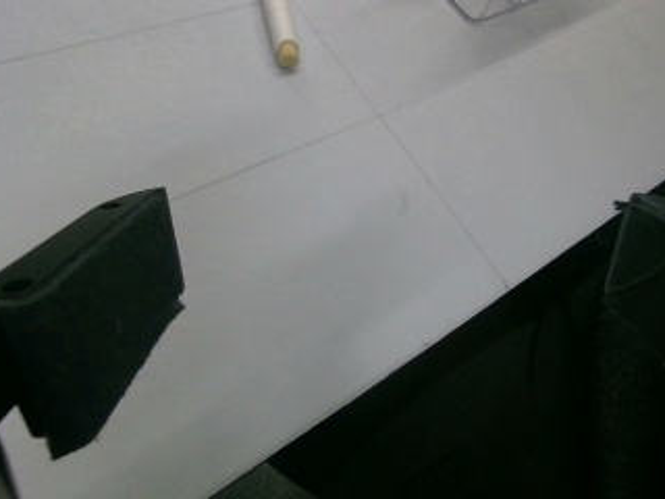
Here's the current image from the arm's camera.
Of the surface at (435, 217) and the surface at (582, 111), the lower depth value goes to the surface at (435, 217).
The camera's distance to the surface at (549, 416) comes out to 23.9 cm.
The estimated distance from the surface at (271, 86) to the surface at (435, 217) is 10.3 cm.
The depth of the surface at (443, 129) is 23.3 cm.
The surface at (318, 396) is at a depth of 16.9 cm.
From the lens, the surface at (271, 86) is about 22.5 cm away.
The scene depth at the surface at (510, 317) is 25.9 cm.
